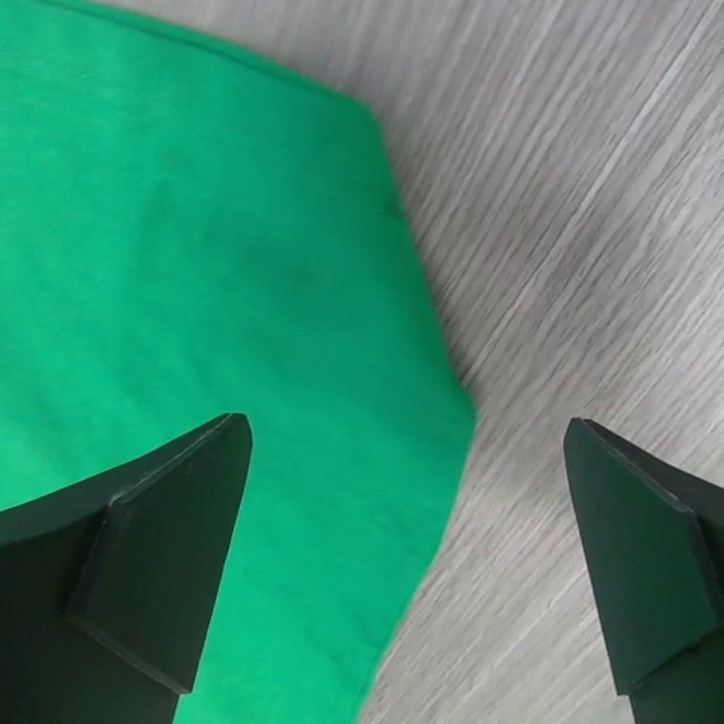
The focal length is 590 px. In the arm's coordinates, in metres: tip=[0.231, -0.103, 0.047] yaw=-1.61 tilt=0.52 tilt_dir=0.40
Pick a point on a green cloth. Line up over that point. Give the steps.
Green cloth: pixel (168, 234)
Going straight down, the gripper lands at: (432, 376)
Error right in the image ≈ -0.082 m
Error up in the image ≈ 0.040 m
Image right, in the arm's axes = (cos(yaw), sin(yaw)) = (cos(-1.61), sin(-1.61)) = (-0.039, -0.999)
Image up, in the arm's axes = (-sin(yaw), cos(yaw)) = (0.999, -0.039)
Move = error right * image right + error up * image up = -0.082 * (-0.039, -0.999) + 0.040 * (0.999, -0.039) = (0.043, 0.080) m
Goal = tip + move = (0.231, -0.103) + (0.043, 0.080) = (0.274, -0.023) m
Distance to move = sqrt(0.043^2 + 0.080^2) = 0.091 m
Already lined up (within 0.02 m)? 0.091 >= 0.02, so no
